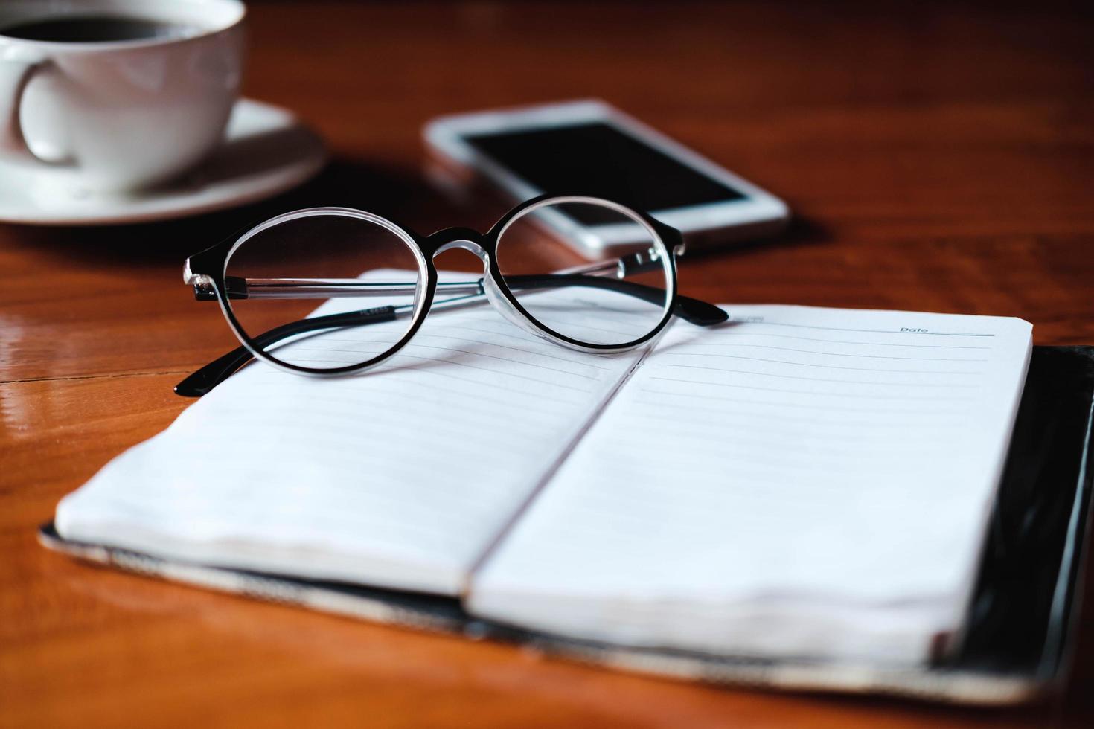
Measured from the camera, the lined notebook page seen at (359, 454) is 0.374 meters away.
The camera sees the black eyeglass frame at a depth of 0.442 meters.
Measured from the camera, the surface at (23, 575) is 0.364 meters away.
